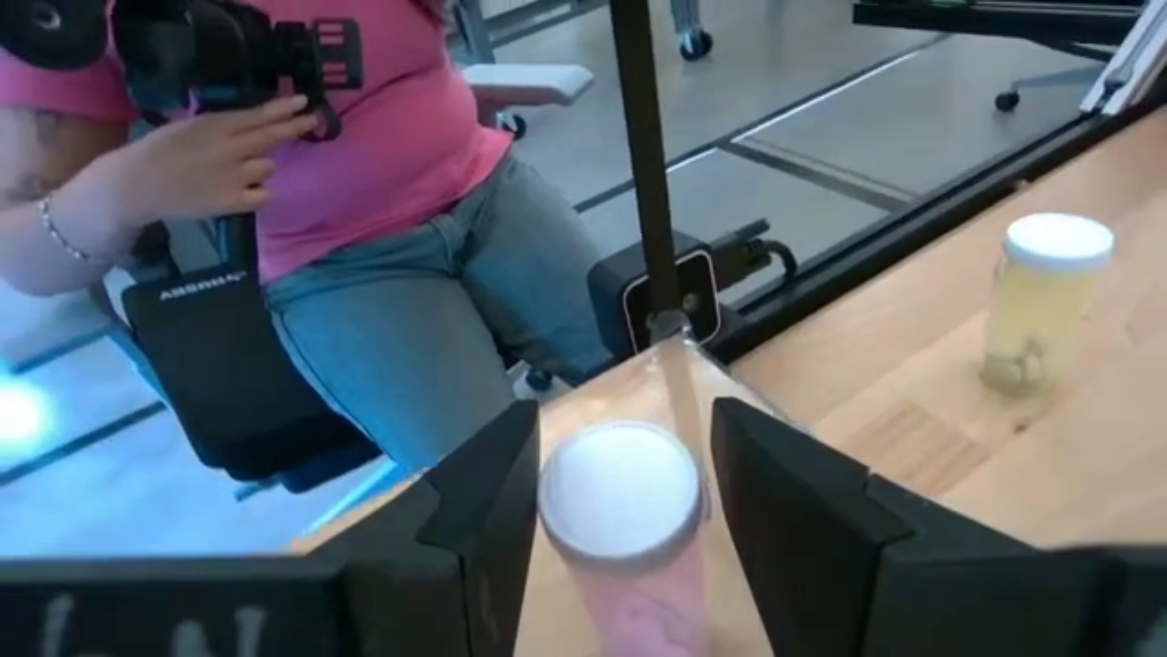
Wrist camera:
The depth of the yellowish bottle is 189 millimeters.
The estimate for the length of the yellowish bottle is 66 millimeters.
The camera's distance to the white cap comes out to 98 millimeters.
